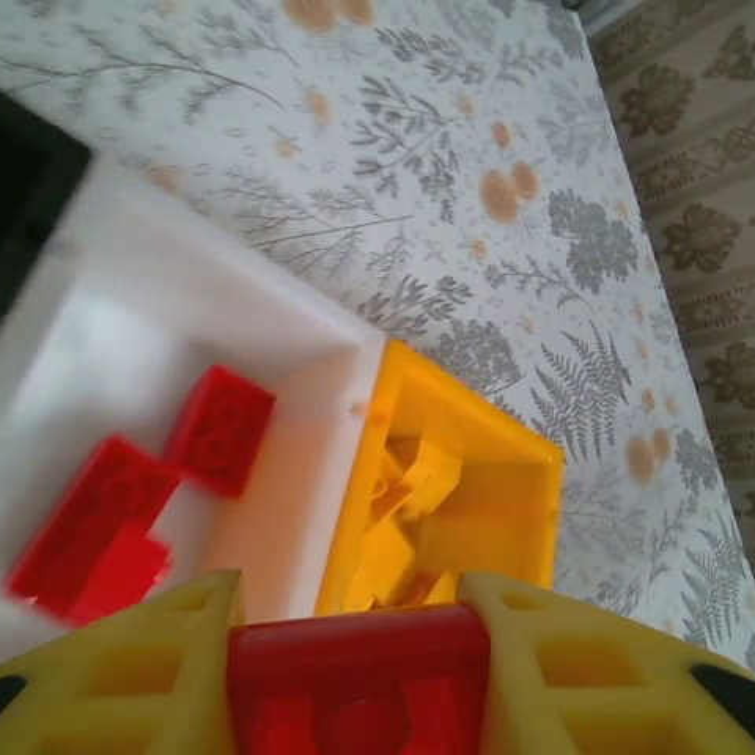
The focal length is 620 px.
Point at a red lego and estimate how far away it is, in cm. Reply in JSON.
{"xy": [216, 439], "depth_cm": 25.3}
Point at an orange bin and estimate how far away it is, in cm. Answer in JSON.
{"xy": [453, 488], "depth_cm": 32.8}
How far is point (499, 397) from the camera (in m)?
0.401
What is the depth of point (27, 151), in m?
0.179
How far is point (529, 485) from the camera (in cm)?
29.8
